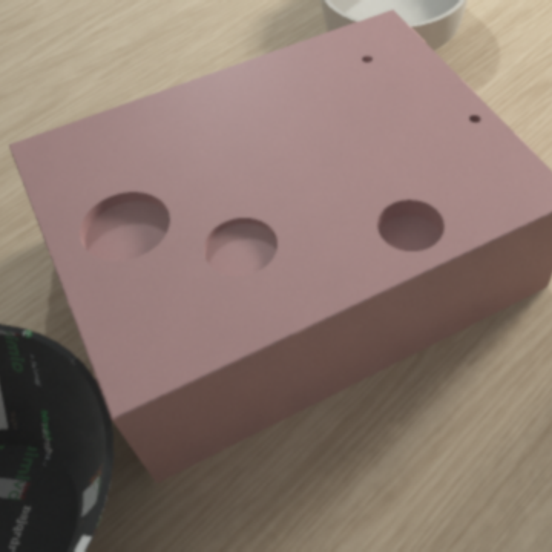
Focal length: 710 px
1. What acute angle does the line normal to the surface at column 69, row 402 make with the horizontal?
27 degrees
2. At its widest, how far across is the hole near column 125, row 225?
3.5 cm
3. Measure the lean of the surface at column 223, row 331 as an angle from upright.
90 degrees
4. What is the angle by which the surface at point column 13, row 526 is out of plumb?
90 degrees
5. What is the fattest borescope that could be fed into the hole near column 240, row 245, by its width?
2.8 cm
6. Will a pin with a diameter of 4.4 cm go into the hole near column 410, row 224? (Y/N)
N
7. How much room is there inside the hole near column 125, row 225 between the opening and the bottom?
0.6 cm
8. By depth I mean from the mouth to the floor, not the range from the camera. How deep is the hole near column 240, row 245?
0.4 cm
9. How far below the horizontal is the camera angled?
54 degrees
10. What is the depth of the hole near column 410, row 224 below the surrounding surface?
0.9 cm
